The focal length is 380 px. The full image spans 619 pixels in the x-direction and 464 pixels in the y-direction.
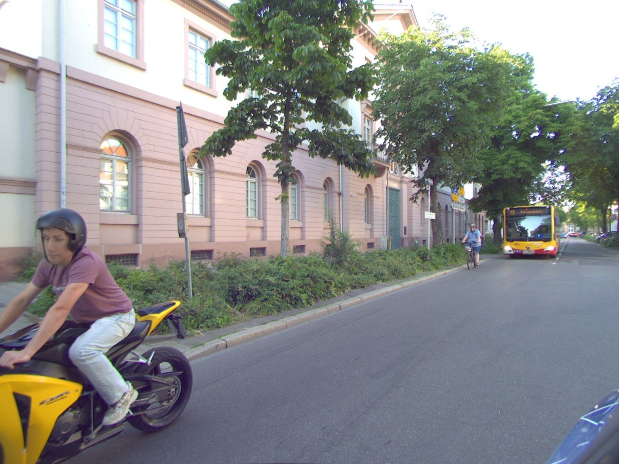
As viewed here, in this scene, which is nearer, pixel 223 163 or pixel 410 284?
pixel 410 284

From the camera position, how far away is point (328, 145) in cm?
871

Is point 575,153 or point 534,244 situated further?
point 575,153

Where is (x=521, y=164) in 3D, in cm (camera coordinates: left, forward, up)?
(-1541, 2897, 477)

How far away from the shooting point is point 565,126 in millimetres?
27867

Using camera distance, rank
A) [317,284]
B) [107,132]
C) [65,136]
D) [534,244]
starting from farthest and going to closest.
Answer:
1. [534,244]
2. [107,132]
3. [65,136]
4. [317,284]

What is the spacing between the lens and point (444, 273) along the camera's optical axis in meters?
14.6

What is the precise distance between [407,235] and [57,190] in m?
25.7

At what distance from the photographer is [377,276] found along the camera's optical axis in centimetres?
1160

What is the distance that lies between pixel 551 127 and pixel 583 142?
2.79 metres

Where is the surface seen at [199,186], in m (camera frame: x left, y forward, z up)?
(4.16, 14.30, 1.65)

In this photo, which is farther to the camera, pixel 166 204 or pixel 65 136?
pixel 166 204

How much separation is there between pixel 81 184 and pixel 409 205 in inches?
1012

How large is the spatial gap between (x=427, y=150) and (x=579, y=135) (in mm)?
17676

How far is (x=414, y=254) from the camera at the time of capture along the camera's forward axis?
15811 mm

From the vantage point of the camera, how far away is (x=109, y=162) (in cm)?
1131

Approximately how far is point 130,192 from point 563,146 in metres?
30.6

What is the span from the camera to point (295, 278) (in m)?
7.74

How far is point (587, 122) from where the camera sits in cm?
2762

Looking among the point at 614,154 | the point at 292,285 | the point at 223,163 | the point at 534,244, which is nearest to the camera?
the point at 292,285

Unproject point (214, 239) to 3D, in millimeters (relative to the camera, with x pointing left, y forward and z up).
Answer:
(3608, 14302, -281)

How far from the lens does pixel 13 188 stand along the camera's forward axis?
30.0 feet

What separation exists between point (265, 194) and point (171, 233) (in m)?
5.33
